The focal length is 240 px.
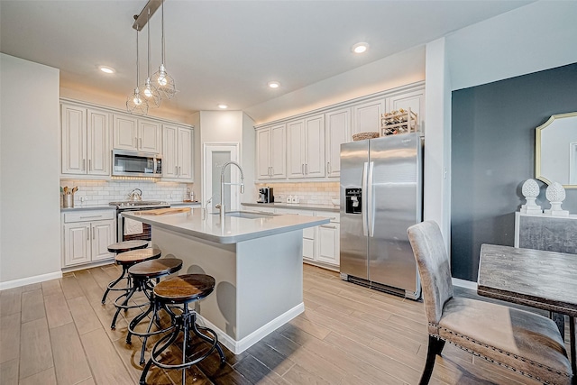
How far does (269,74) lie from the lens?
3428mm

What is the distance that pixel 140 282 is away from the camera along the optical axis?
2.02 m

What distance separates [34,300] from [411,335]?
12.4 feet

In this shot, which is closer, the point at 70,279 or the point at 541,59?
the point at 541,59

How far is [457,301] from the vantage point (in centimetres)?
155

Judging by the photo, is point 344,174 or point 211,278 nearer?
point 211,278

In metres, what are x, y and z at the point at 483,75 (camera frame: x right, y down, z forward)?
(2.26, -1.36, 2.76)

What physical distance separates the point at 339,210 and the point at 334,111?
5.24ft

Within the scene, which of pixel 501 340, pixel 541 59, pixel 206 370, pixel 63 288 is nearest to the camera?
pixel 501 340

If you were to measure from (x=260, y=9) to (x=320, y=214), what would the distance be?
257cm

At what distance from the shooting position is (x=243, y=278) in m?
1.78

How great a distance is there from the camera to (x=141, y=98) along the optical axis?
2520 mm

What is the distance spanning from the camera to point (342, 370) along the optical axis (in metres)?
1.60

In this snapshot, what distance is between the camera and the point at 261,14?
7.27 feet

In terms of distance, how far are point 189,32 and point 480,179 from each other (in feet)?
12.1

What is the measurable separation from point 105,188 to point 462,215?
5.53 meters

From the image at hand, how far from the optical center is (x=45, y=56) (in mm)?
2922

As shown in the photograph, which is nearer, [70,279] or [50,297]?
[50,297]

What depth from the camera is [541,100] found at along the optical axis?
2.54 metres

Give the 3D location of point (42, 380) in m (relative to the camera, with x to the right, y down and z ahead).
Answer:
(-1.55, 1.19, 1.50)

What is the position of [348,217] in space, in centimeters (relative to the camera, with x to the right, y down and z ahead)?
(78, 33, 312)

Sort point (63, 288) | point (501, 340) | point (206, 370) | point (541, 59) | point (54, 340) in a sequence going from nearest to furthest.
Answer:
point (501, 340) → point (206, 370) → point (54, 340) → point (541, 59) → point (63, 288)

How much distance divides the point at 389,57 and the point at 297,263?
2.67m
